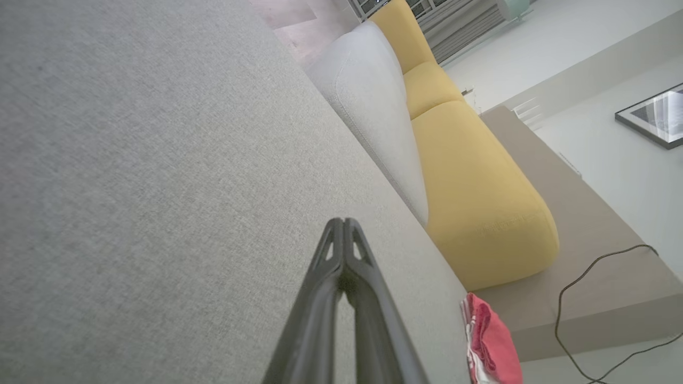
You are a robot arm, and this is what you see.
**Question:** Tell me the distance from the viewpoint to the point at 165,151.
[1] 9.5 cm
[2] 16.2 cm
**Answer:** 2

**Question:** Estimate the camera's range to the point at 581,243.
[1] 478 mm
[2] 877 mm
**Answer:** 2

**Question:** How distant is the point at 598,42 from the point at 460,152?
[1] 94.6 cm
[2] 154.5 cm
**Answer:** 2

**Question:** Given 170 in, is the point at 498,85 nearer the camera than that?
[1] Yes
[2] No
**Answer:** 1

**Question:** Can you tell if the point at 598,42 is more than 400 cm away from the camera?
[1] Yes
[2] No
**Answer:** 2

